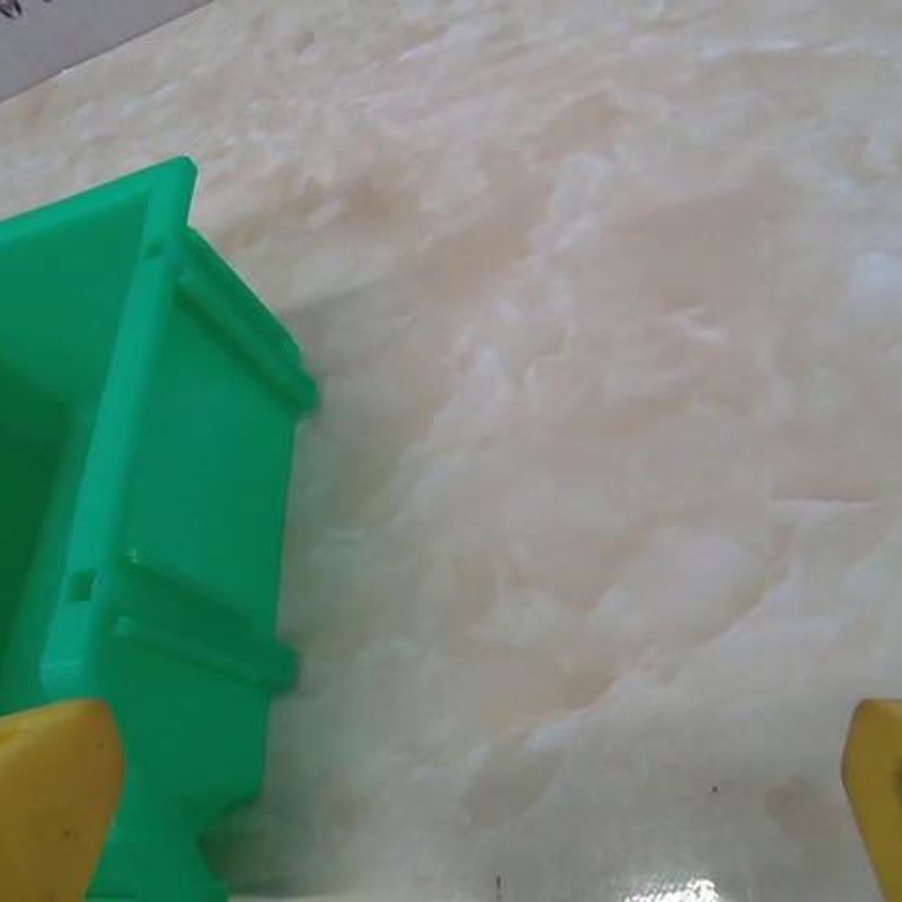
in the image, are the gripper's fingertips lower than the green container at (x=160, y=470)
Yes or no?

Yes.

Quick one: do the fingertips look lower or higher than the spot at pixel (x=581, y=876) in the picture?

The fingertips are higher in the picture.

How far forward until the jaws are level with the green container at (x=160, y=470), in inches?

Roughly 3.3 in ahead of the tips.

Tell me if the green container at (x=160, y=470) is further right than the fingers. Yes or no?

No.

